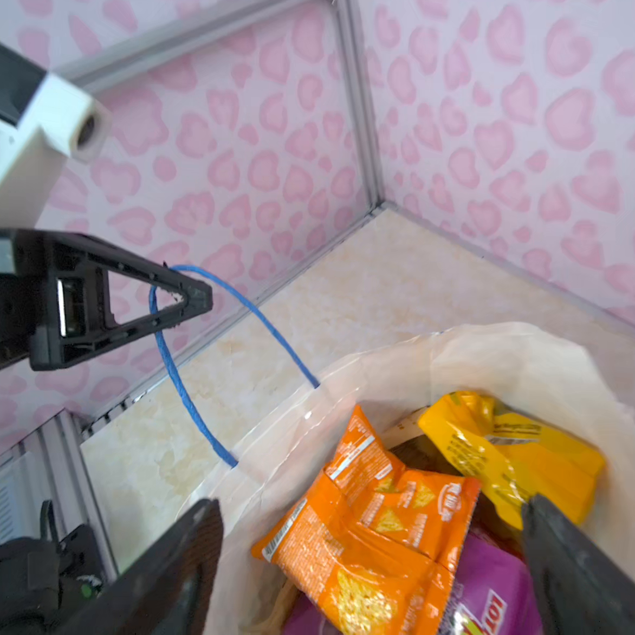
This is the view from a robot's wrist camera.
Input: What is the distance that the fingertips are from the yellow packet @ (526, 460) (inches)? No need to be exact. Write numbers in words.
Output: eight inches
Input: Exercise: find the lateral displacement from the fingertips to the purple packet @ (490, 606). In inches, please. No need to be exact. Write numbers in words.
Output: right three inches
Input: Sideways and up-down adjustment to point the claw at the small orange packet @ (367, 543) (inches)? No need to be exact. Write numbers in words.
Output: right zero inches, then down six inches
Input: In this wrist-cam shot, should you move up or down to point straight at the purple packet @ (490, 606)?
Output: down
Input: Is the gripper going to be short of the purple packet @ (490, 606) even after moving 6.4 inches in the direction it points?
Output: no
